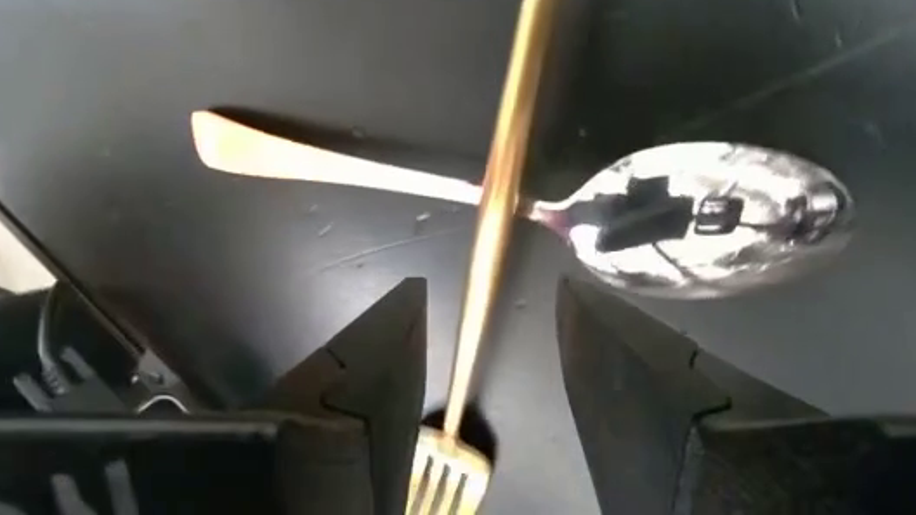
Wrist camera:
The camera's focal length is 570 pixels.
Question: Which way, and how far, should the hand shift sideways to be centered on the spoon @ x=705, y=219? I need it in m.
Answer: 0.047 m to the right.

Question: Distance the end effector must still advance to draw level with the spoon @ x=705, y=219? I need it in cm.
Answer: 1.5 cm.

